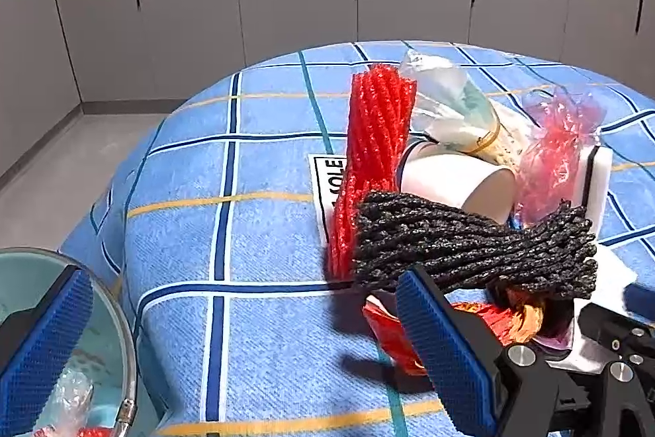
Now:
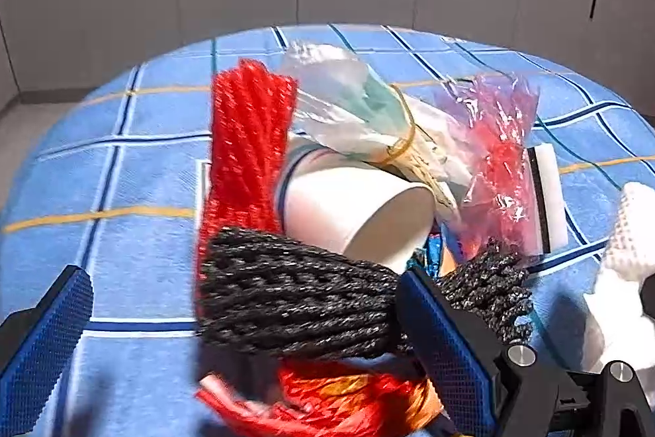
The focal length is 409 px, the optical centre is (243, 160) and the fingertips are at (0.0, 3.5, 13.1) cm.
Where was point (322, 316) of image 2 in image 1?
[452, 251]
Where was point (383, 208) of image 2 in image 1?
[479, 184]
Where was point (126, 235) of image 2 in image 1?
[255, 215]
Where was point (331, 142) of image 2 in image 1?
[437, 133]
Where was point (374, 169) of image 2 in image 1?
[468, 156]
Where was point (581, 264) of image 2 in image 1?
[629, 245]
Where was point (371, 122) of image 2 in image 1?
[467, 118]
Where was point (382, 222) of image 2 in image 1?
[477, 196]
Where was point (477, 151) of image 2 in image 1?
[544, 145]
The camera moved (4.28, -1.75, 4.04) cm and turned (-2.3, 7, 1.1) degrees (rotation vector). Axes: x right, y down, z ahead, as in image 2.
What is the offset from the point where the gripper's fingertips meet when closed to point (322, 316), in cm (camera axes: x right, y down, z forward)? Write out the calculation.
Match in image 1: (452, 251)
Lens distortion: noticeable, but triangulation still works here
With the camera's turn undone = (452, 251) rotated by (2.3, -7, -1.1) degrees = (393, 226)
Shift in y = 226 - 316 = -90 px
Pixels from centre = 226 - 160 = 66 px
Depth = (focal length × move down - pixels from centre × move ahead) / shift = (409 × (-1.75) - 66 × 4.04) / (-90) = (-715.75 - 266.64) / (-90) = -982.39 / (-90) = 10.9 cm
Right of the camera ≈ 2.3 cm
Down from the camera ≈ 4.4 cm
From the fingertips = (right, down, depth) - fingertips = (2.3, 4.4, 10.9) - (0.0, 3.5, 13.1) = (2.3, 0.9, -2.2) cm
Between the fingers? maybe
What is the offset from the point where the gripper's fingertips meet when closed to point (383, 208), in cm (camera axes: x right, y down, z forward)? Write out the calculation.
Match in image 1: (479, 184)
Lens distortion: noticeable, but triangulation still works here
With the camera's turn undone = (479, 184) rotated by (2.3, -7, -1.1) degrees = (416, 163)
Shift in y = 163 - 208 = -45 px
Pixels from centre = 163 - 160 = 3 px
Depth = (focal length × move down - pixels from centre × move ahead) / shift = (409 × (-1.75) - 3 × 4.04) / (-45) = (-715.75 - 12.12) / (-45) = -727.87 / (-45) = 16.2 cm
Right of the camera ≈ 5.8 cm
Down from the camera ≈ 2.0 cm
From the fingertips = (right, down, depth) - fingertips = (5.8, 2.0, 16.2) - (0.0, 3.5, 13.1) = (5.8, -1.5, 3.1) cm
Between the fingers? no
